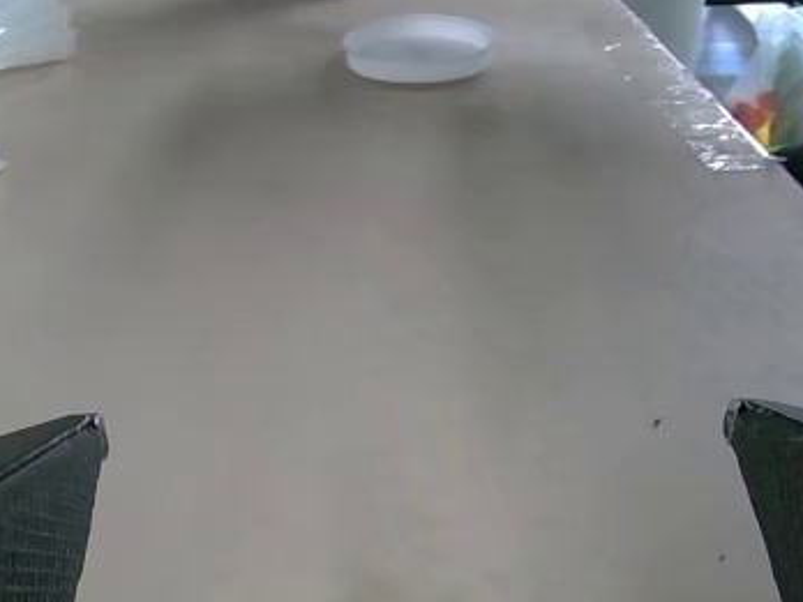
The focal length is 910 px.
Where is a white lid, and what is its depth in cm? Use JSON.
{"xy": [411, 47], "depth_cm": 42.1}
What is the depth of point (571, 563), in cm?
16.9
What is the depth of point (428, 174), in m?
0.318
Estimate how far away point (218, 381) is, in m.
0.223
